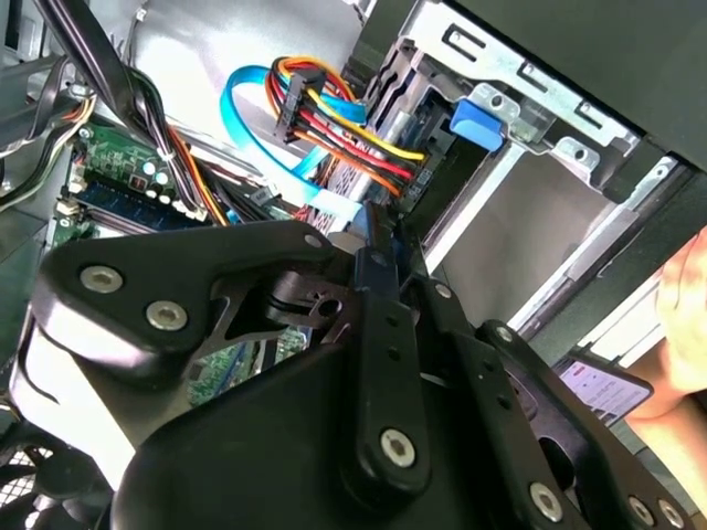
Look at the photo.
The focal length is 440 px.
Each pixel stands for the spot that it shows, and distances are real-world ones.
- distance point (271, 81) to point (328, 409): 12 centimetres
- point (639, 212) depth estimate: 15 centimetres
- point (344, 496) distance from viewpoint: 6 centimetres
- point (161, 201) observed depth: 29 centimetres
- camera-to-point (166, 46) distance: 27 centimetres
